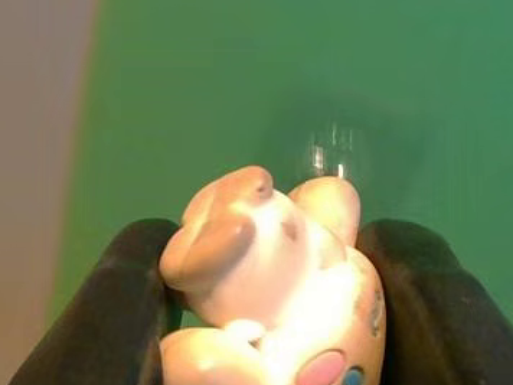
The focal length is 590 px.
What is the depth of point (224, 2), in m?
0.18
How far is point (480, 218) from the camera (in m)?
0.19
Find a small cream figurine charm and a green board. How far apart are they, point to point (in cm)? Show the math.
Small cream figurine charm: pixel (262, 263), depth ~ 7.6 cm
Green board: pixel (464, 7), depth ~ 16.8 cm
Gap across the image ~ 9.0 cm
Depth gap = 16.8 - 7.6 = 9.2 cm
Total distance = sqrt(gap across the image**2 + depth gap**2) = sqrt(9.0**2 + 9.2**2) = 12.9 cm
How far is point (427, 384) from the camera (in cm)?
6.7
